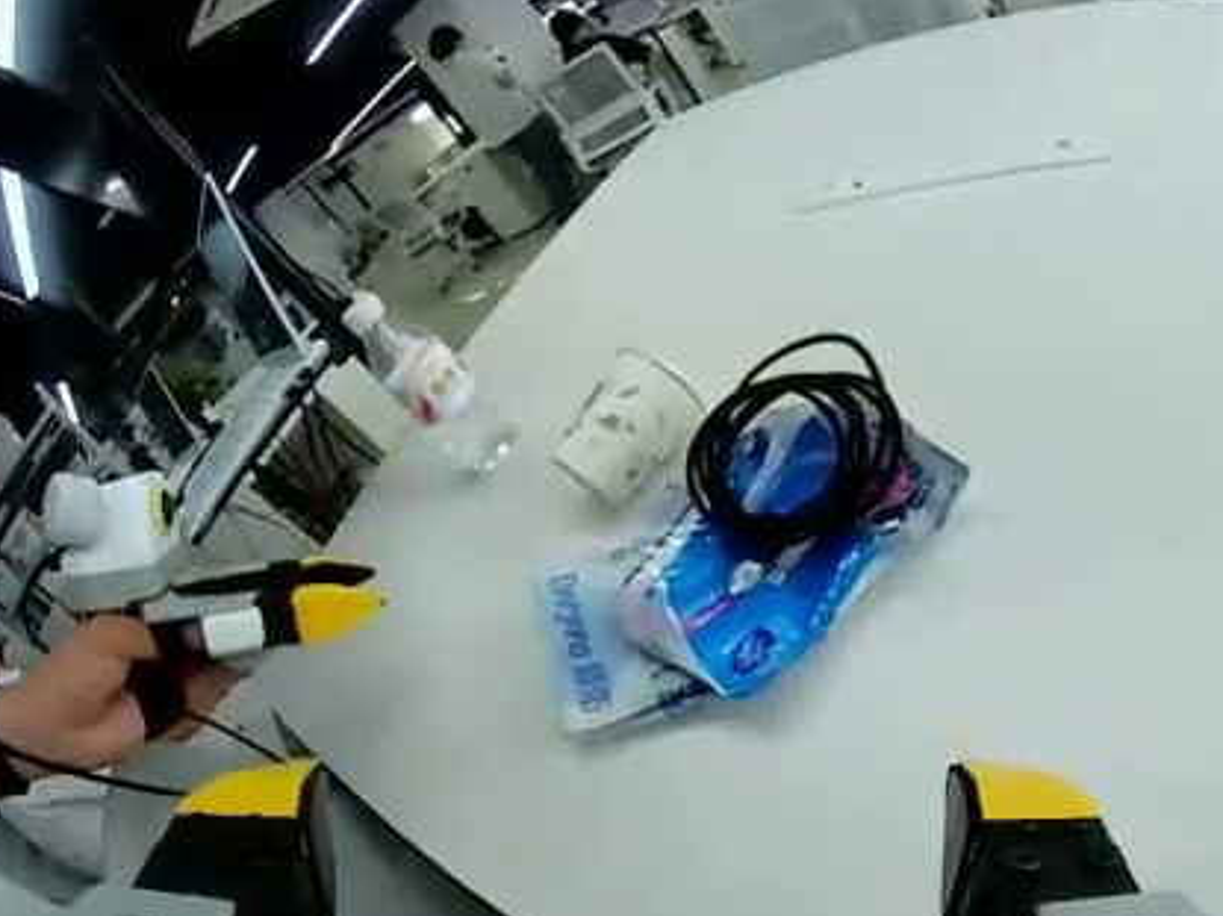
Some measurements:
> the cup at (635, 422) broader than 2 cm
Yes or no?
yes
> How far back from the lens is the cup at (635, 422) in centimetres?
It's 35.2 cm away.
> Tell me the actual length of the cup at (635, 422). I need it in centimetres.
8.3 cm, roughly.
